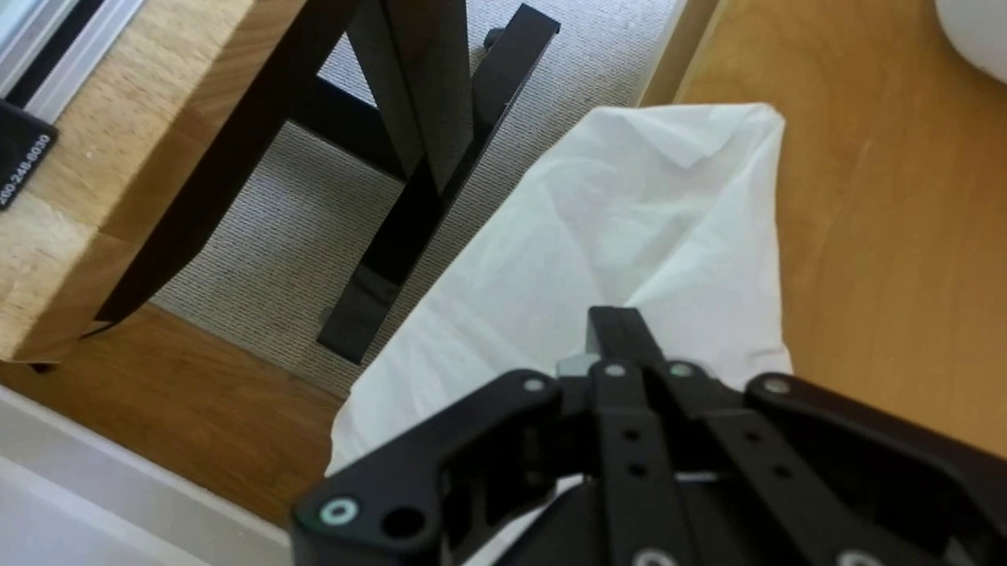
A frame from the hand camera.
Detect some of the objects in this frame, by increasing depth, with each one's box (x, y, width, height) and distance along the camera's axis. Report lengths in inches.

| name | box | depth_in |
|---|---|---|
| wooden workbench | [642, 0, 365, 457] | 7.9 |
| black plastic part | [0, 100, 58, 111] | 8.3 |
| wooden workbench | [0, 0, 304, 362] | 8.9 |
| black plastic part | [317, 5, 242, 359] | 33.7 |
| black plastic part | [290, 77, 117, 105] | 35.4 |
| gray rug | [154, 0, 521, 397] | 36.7 |

